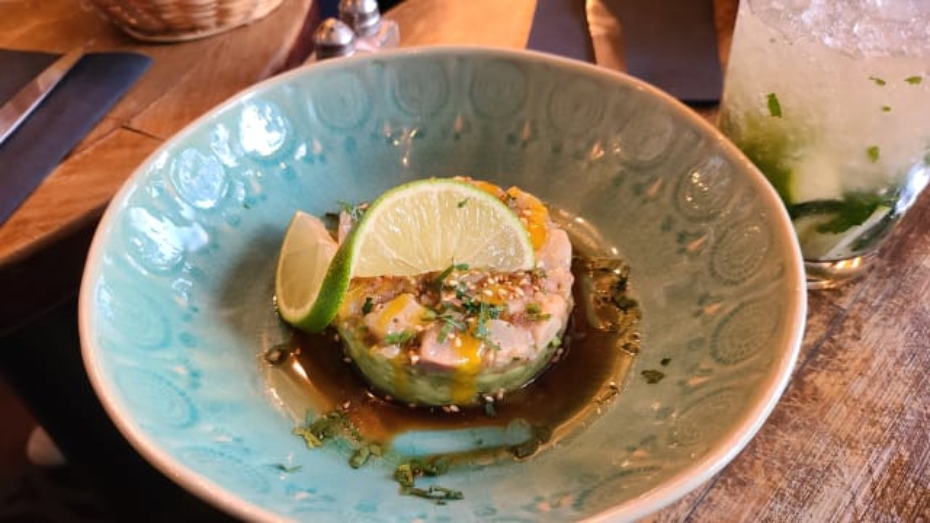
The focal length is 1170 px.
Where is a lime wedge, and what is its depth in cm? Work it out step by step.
Pixel: (397, 246)
Edges: (275, 284), (513, 214)
Apparent span = √((513 − 275)² + (284 − 214)²) = 248 px
Actual span ≈ 7.3 cm
Depth = focal length × actual span / apparent span = 1170 × 7.3 / 248 = 34.4 cm
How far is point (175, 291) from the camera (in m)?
0.336
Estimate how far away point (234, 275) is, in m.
0.357
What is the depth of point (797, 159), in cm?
33.9
